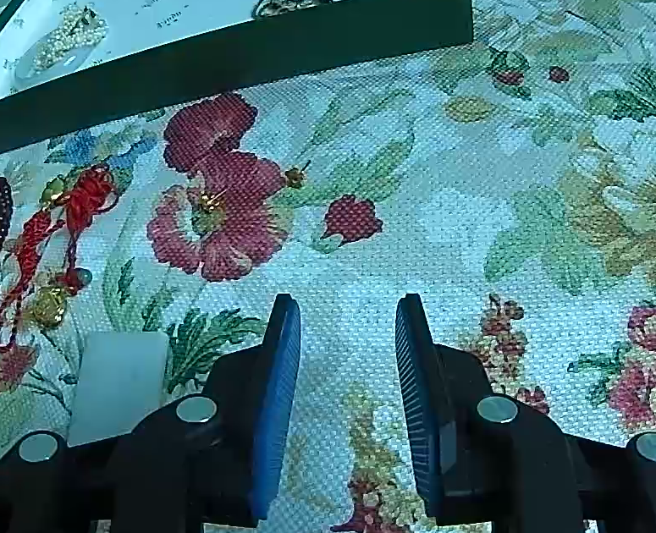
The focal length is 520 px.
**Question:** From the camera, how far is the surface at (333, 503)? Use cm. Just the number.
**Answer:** 13.8

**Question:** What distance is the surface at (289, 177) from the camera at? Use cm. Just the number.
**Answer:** 20.3

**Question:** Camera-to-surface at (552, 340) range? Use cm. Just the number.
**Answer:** 14.6

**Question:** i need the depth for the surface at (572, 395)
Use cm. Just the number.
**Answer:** 13.7

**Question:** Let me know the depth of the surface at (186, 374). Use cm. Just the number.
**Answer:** 17.0

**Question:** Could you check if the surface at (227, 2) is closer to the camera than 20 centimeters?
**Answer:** Nope.

